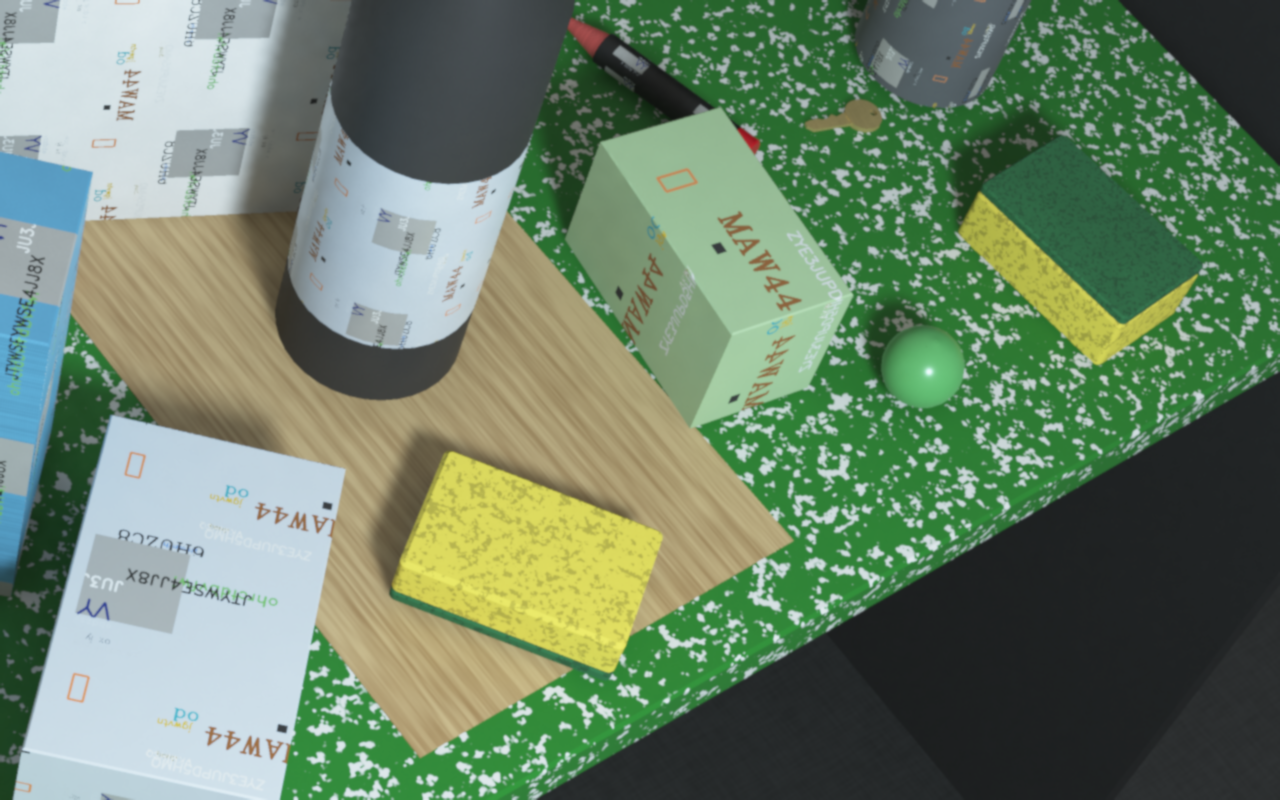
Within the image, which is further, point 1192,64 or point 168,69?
point 1192,64

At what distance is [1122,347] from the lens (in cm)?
149.5

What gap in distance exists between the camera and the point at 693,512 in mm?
1372

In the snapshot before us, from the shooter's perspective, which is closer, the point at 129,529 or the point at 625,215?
the point at 129,529

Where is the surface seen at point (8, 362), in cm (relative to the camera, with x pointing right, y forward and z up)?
(-23.9, 112.8, 1.4)

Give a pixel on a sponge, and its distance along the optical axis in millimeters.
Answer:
(526, 565), 1295 millimeters

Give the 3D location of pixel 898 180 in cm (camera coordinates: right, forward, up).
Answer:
(13.3, 153.0, 11.3)

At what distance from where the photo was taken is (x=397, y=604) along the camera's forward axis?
4.272ft

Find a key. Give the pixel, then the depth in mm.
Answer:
(850, 118), 1544 mm

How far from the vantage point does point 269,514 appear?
123.6 centimetres

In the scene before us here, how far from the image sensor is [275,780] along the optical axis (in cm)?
116.3

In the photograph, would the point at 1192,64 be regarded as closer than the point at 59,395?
No

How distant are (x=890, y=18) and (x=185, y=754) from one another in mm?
586

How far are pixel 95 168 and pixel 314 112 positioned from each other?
4.03 inches

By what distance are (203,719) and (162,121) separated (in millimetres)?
304

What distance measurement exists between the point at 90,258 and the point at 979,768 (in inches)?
42.65

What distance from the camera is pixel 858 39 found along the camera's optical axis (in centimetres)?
156.9

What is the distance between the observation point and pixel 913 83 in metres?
1.548

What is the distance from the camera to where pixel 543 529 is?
1309 millimetres
